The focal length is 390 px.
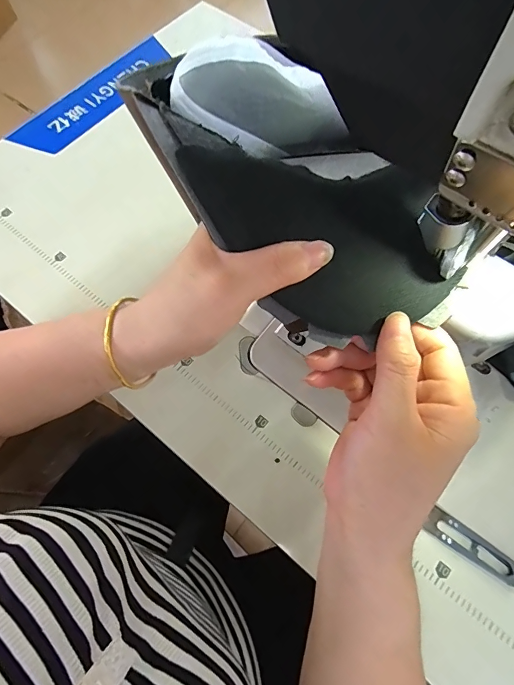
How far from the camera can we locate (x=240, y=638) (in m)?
0.38

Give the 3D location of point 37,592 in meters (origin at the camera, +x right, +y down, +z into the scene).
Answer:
(-0.106, 0.121, 0.190)

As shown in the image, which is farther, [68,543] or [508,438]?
[508,438]

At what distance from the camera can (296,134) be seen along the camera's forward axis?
27.0 centimetres

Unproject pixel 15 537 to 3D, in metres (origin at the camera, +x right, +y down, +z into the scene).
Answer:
(-0.126, 0.101, 0.204)

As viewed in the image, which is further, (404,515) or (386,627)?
(386,627)

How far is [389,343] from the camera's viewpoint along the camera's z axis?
0.669 feet

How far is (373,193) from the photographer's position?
0.23 meters

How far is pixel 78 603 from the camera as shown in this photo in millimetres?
199

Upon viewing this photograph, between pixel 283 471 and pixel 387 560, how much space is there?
0.17m

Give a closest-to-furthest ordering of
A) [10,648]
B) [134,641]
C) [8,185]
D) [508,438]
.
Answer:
1. [10,648]
2. [134,641]
3. [508,438]
4. [8,185]

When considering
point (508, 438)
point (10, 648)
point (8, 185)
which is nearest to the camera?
point (10, 648)

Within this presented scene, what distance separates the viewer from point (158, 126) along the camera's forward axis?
0.21 m

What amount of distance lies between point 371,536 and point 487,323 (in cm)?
13.1

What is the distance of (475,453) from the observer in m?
0.37

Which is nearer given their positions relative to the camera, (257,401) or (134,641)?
(134,641)

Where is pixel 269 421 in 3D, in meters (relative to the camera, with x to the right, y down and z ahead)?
(0.012, 0.077, 0.383)

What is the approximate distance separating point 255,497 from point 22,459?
0.33m

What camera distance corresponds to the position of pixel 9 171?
0.49 metres

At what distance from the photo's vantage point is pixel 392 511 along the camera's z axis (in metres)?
0.19

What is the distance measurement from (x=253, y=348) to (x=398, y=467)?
0.24m

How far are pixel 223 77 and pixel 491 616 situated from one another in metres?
0.45

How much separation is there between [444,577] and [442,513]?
5.0cm
